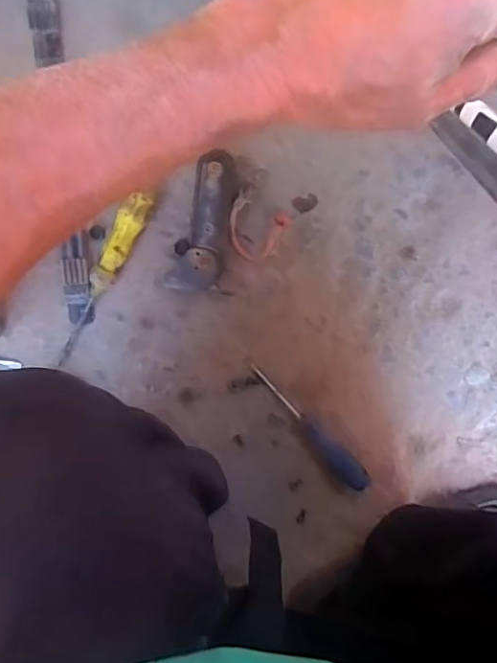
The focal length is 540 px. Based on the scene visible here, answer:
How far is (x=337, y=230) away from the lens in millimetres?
566

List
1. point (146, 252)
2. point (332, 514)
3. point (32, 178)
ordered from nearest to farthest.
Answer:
point (32, 178) < point (146, 252) < point (332, 514)

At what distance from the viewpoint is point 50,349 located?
1.856ft

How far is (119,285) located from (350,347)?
9.90 inches

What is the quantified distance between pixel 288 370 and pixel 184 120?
381 mm

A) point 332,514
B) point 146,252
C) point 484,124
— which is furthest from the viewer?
point 332,514

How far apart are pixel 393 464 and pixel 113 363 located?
33.0 centimetres

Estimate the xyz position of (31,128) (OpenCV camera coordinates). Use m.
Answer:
(-0.087, -0.081, 0.217)

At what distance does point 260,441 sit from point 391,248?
0.249 meters

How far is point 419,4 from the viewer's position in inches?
8.64

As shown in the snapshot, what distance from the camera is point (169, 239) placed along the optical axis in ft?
1.842

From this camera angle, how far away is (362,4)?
223 mm

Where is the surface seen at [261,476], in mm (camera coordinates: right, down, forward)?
(15, 160, 593)

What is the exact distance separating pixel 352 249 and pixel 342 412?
176mm

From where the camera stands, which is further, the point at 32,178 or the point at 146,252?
the point at 146,252

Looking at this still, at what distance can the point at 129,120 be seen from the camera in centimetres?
22.3

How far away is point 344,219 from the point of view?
564 millimetres

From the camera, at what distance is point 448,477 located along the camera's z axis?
0.613 meters

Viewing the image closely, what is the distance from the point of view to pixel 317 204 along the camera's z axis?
560mm

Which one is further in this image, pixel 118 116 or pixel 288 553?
pixel 288 553

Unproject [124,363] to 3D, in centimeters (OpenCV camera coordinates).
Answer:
(-13.2, 3.4, 57.4)

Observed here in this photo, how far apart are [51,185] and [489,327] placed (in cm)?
50.3
